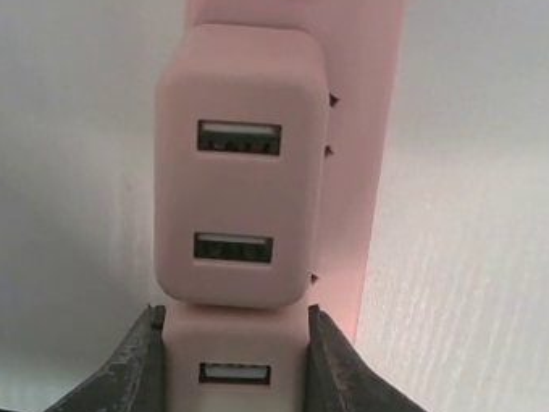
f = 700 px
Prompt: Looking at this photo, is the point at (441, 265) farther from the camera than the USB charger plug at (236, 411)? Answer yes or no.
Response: Yes.

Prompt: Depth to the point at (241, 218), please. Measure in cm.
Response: 10.8 cm.

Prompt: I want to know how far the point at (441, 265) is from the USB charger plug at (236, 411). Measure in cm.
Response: 8.8 cm.

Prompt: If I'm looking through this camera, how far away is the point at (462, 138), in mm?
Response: 176 mm.

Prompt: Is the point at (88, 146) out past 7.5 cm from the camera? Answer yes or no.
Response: Yes.

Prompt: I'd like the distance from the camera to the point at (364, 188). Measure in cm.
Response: 15.4 cm.

